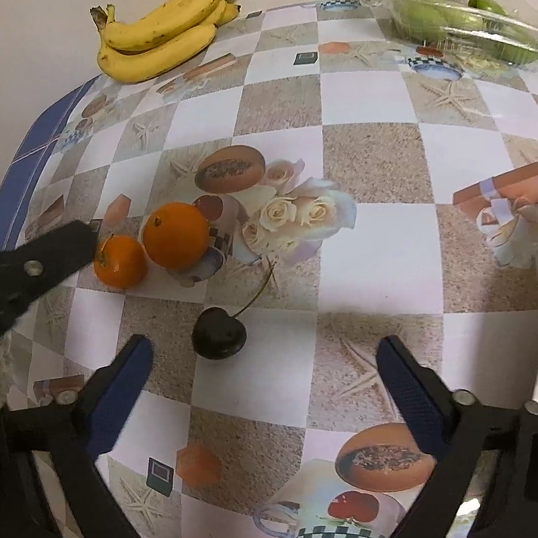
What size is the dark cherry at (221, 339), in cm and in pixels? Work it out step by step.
Actual span ≈ 2.6 cm
Edge pixels: (196, 321), (238, 351)
Span in the image = √((238 - 196)² + (351 - 321)²) = 52 px
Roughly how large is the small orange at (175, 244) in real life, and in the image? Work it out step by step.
Actual span ≈ 3.8 cm
Edge pixels: (175, 202), (175, 269)
Span in the image = 269 - 202 = 67 px
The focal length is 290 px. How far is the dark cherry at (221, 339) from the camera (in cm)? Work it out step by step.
Depth = focal length · actual span / span in the image = 290 · 2.6 / 52 = 14.5 cm
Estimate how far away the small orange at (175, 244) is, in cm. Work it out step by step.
Depth = focal length · actual span / span in the image = 290 · 3.8 / 67 = 16.4 cm
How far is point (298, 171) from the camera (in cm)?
17.3
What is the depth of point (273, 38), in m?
0.240
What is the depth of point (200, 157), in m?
0.204
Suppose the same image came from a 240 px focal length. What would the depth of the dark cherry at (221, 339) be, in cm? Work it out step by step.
Depth = focal length · actual span / span in the image = 240 · 2.6 / 52 = 12.0 cm
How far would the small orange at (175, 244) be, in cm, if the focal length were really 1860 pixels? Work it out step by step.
Depth = focal length · actual span / span in the image = 1860 · 3.8 / 67 = 105.5 cm
